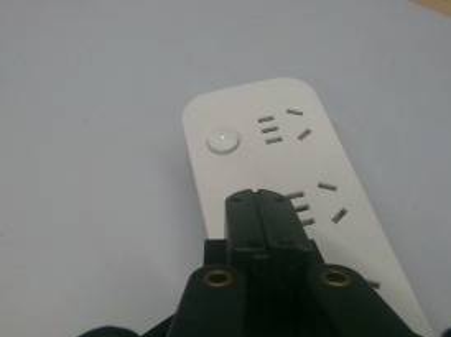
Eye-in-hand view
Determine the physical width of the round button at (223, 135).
1.4cm
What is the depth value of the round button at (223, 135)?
16.2cm
